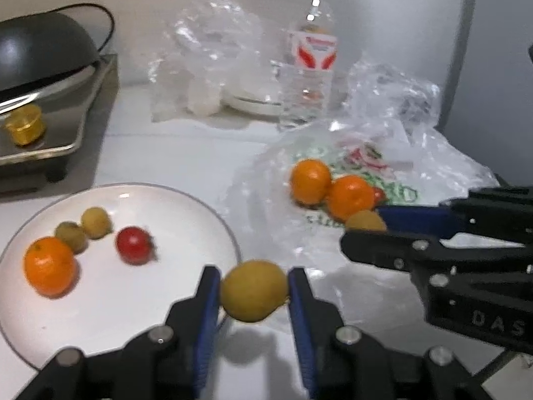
### Pick the nearer of the white plate at (116, 301) and the brown-yellow fruit at (255, 287).
(A) the brown-yellow fruit (B) the white plate
A

### how wide would u say the brown-yellow fruit at (255, 287) is
(A) 1.2 cm (B) 2.6 cm
B

### Based on this photo, what's the distance between the brown-yellow fruit at (255, 287) and the white plate at (116, 301)?
(A) 8.7 cm (B) 29.1 cm (C) 19.5 cm (D) 13.0 cm
D

